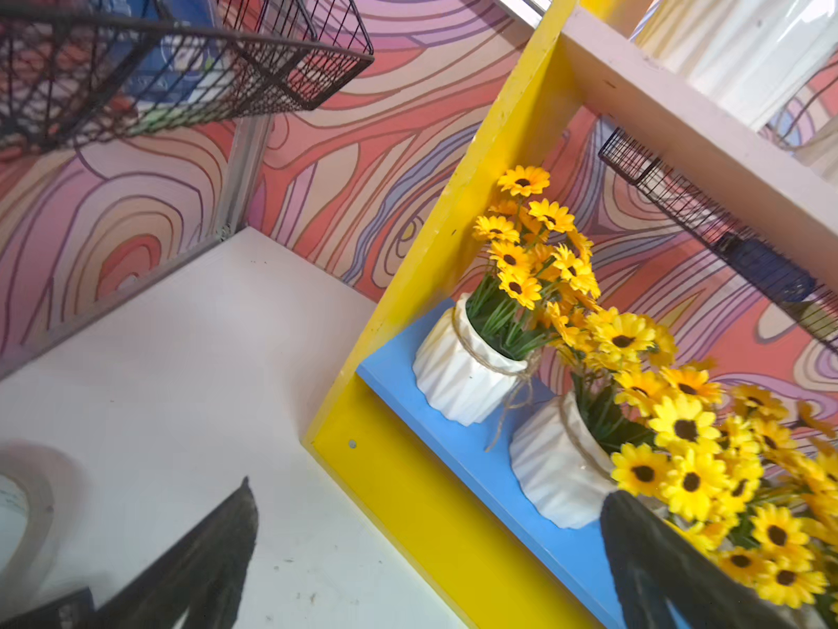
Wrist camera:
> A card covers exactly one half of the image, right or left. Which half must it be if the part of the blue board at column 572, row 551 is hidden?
Right
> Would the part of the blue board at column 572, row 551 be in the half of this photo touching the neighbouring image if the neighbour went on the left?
No
